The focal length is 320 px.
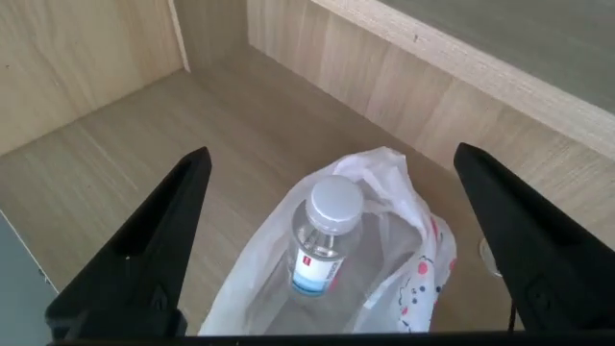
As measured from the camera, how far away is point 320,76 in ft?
1.741

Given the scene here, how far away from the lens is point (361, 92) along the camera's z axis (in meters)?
0.489

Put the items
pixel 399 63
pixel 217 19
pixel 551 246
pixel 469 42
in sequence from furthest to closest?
pixel 217 19 → pixel 399 63 → pixel 469 42 → pixel 551 246

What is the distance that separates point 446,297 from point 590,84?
10.83 inches

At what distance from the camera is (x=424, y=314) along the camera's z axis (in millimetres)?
284

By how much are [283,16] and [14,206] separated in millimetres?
453

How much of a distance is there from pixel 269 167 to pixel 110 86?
0.283 m

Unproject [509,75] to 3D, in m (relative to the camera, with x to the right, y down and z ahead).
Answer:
(0.129, -0.061, 0.198)

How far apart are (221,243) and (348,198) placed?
0.742 ft

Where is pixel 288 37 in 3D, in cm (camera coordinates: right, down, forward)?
(-3.0, -22.5, 52.6)

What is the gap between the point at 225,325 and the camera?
0.279 m

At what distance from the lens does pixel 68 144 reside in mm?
448

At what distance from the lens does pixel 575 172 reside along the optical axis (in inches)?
13.94

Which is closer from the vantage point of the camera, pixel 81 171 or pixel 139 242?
pixel 139 242

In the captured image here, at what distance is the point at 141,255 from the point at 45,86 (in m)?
0.485

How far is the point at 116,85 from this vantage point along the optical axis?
0.493m

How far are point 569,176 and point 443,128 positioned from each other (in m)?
0.150

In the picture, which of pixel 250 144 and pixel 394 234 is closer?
pixel 394 234

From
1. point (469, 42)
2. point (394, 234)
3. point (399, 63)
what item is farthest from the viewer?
point (399, 63)

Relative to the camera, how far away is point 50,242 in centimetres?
36.6

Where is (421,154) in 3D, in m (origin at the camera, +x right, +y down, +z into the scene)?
(0.177, -0.026, 0.486)

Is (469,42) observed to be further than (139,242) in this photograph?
Yes

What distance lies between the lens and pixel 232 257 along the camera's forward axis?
37.6 cm
